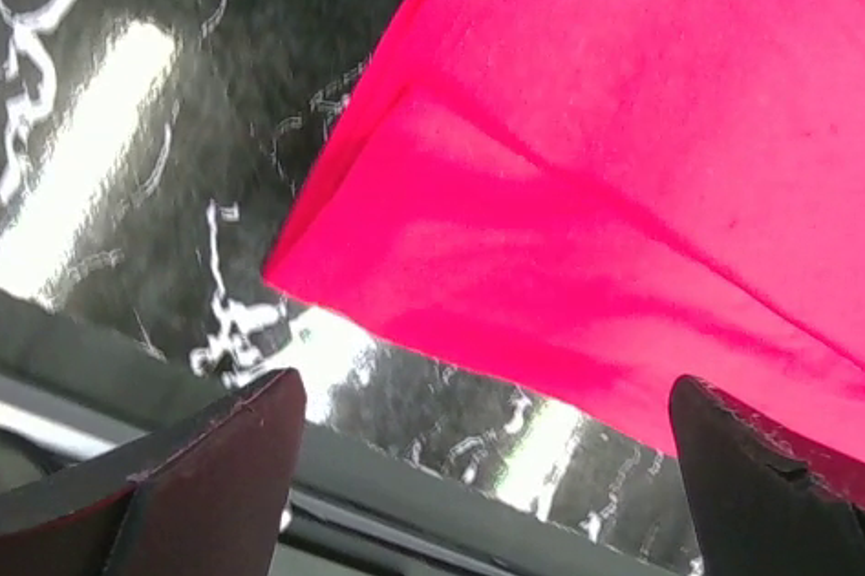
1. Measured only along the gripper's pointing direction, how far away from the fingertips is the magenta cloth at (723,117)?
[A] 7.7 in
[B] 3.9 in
[A] 7.7 in
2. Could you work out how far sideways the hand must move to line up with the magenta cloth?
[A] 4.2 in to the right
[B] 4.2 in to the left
[A] 4.2 in to the right
